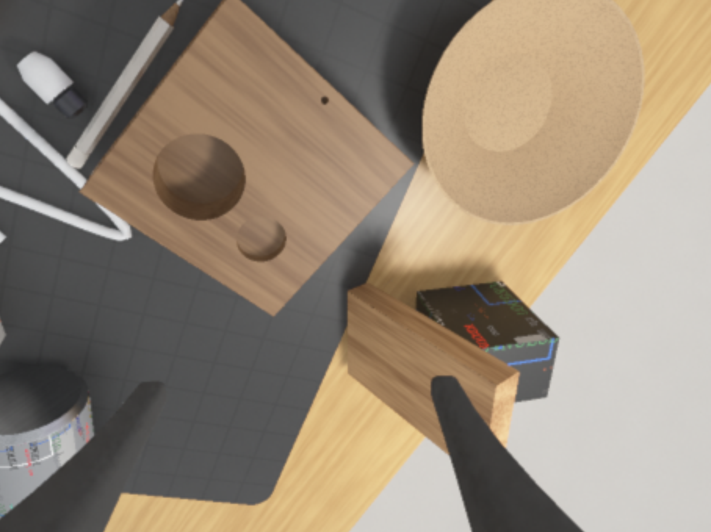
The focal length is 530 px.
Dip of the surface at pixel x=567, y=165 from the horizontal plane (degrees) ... 41°
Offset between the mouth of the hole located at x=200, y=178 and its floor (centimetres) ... 2.8 cm
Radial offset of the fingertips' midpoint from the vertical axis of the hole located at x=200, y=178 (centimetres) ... 2.8 cm
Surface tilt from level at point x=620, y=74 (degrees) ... 45°
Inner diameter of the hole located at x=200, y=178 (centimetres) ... 4.8 cm
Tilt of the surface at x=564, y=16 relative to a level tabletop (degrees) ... 42°
